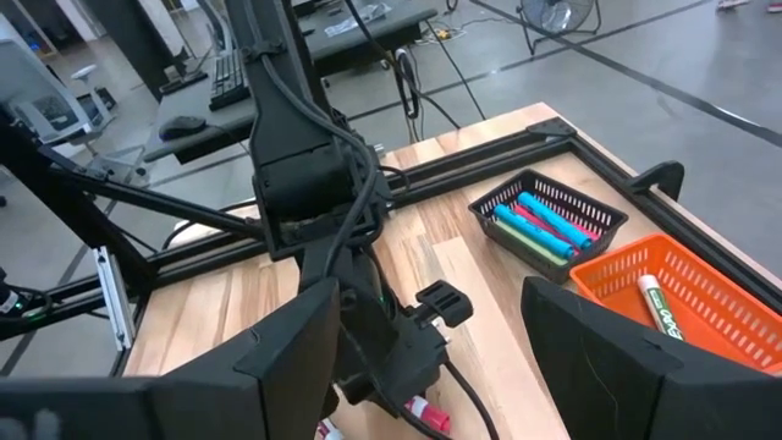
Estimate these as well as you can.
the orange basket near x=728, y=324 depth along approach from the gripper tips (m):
0.21
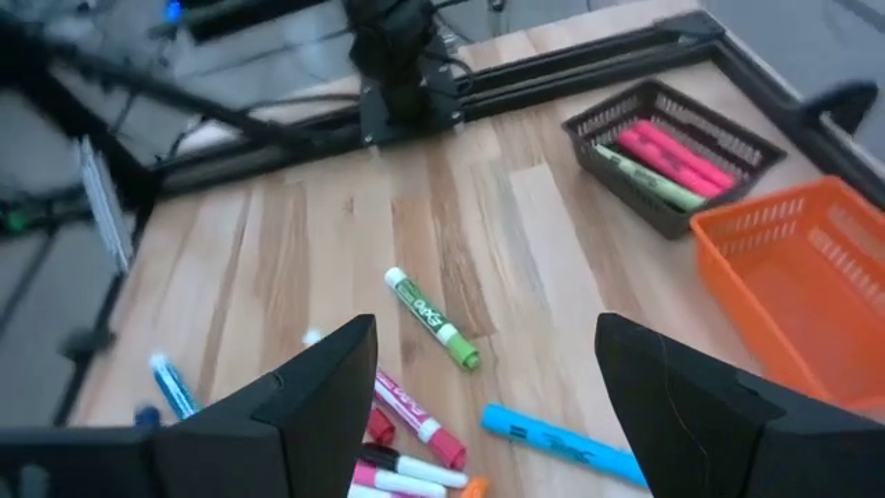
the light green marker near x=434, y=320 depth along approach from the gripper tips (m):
0.24
